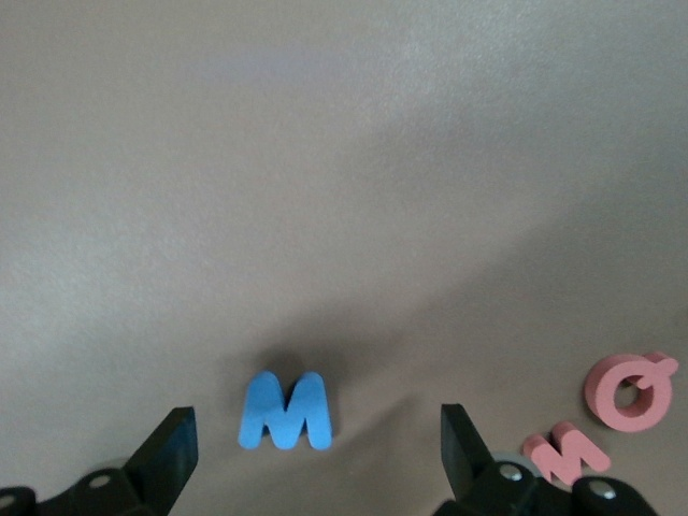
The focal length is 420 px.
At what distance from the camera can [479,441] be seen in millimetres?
120

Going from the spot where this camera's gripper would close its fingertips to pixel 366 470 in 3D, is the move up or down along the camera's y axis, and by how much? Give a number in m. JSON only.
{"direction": "down", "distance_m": 0.034}

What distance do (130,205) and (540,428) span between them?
0.199 m

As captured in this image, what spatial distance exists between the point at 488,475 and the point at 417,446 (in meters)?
0.084

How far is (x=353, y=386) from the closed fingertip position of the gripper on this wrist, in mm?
21

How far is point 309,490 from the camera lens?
0.184m

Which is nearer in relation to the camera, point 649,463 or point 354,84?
point 354,84

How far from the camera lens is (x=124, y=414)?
0.178 meters

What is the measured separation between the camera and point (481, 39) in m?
0.162

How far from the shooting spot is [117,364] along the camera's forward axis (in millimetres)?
175

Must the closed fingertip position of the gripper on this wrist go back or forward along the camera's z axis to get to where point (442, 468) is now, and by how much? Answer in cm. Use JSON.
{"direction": "forward", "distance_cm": 2.0}

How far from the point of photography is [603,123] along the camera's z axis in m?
0.167

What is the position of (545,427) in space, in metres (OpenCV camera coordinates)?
(0.088, 0.074, 0.183)

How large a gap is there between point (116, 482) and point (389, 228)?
0.122m

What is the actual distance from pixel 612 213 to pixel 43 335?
0.243m

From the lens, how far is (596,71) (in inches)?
6.48

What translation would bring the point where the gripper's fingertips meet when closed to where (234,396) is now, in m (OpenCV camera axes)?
(-0.037, -0.001, 0.014)

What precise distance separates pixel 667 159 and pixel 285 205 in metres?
0.158

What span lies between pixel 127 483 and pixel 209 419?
0.078 metres

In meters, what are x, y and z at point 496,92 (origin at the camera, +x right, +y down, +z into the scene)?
(0.060, -0.067, 0.165)

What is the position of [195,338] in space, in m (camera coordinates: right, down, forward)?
(-0.064, 0.033, 0.175)

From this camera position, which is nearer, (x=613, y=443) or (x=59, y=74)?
(x=59, y=74)

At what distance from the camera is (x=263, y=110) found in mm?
164

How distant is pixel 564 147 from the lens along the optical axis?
168mm
